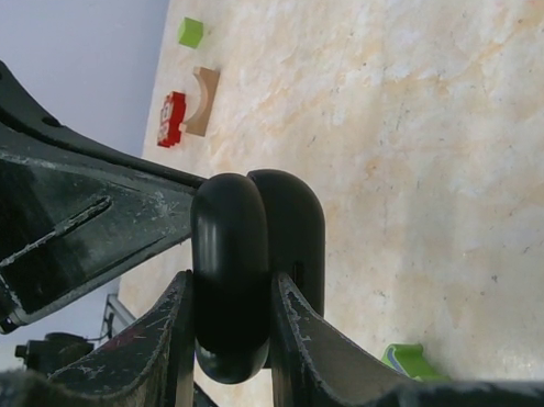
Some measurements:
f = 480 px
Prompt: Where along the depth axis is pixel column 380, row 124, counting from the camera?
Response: About 29.1 cm.

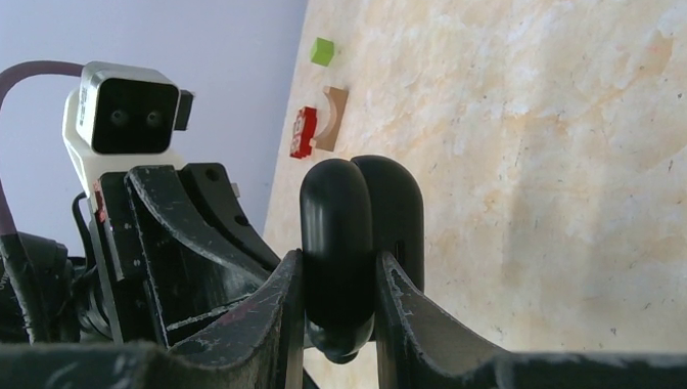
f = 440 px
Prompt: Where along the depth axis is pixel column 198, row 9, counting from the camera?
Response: About 80.5 cm.

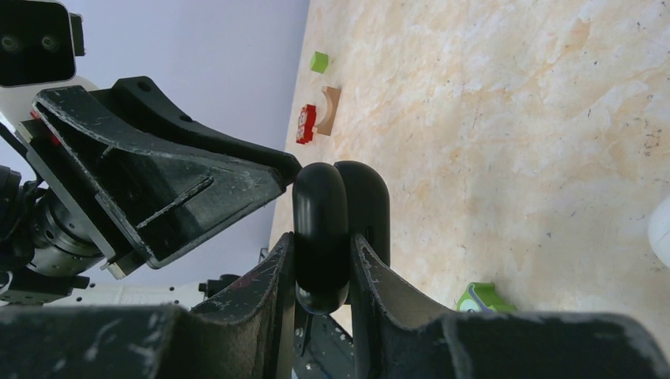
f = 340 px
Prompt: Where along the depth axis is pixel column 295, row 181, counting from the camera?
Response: About 14.3 cm.

